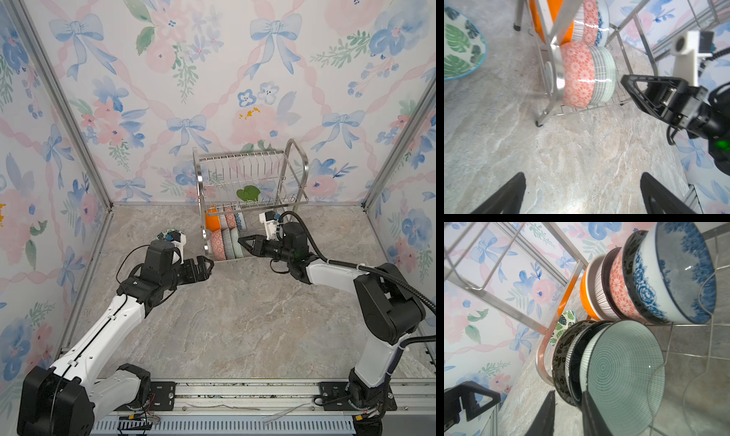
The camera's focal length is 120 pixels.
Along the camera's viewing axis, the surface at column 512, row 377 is twenty-four inches out.
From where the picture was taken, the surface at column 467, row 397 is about eight inches away.
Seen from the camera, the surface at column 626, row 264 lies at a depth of six inches.
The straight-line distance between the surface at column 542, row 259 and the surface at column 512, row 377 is twenty-four inches.
